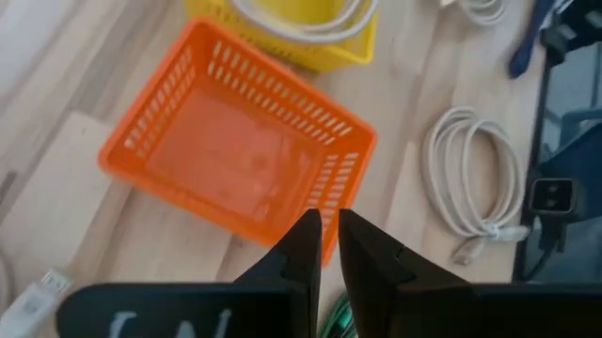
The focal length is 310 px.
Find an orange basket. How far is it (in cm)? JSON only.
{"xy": [235, 154], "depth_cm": 24.4}
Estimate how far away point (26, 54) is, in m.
0.200
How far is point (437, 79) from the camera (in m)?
0.349
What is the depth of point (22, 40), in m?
0.200
